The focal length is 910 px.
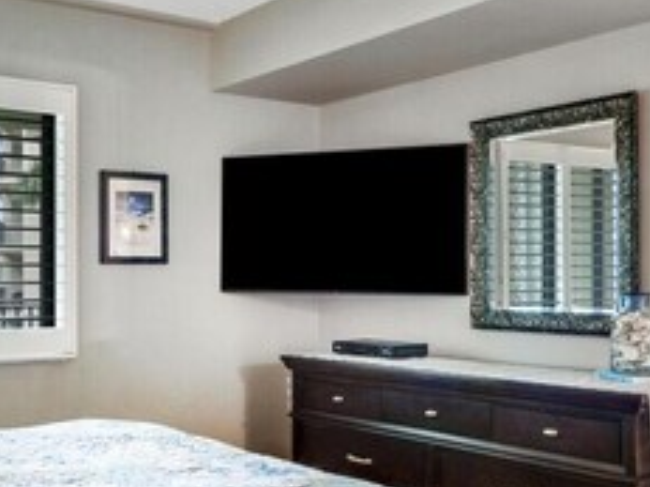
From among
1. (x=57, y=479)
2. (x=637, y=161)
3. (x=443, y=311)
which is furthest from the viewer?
(x=443, y=311)

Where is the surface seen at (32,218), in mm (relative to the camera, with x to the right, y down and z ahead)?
(-1302, -112, 3859)

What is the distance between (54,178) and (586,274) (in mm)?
2264

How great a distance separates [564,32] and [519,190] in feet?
2.26

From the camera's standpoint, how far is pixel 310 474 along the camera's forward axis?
2.19m

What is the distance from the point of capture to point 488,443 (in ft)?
11.6

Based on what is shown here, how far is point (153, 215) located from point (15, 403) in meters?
1.10

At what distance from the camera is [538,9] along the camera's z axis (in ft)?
11.1

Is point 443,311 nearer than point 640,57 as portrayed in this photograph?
No

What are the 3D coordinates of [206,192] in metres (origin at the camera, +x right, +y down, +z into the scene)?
(-0.61, -0.26, 4.53)

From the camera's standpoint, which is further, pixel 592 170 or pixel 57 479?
pixel 592 170

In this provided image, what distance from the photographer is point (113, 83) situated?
4.16m

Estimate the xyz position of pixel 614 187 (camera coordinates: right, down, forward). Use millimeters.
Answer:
(1075, -215, 3707)

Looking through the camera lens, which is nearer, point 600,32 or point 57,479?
point 57,479

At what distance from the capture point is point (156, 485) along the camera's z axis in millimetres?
2021

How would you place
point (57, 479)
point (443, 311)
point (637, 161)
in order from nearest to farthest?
point (57, 479)
point (637, 161)
point (443, 311)

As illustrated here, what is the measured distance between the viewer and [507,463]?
3.46m

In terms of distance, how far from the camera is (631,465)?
3108 mm

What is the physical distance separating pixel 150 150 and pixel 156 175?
0.41ft

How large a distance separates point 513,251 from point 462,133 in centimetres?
60

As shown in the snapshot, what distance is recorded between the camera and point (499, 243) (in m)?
4.11

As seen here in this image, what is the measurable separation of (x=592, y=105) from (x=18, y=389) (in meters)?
2.62

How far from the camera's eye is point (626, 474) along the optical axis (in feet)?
10.2
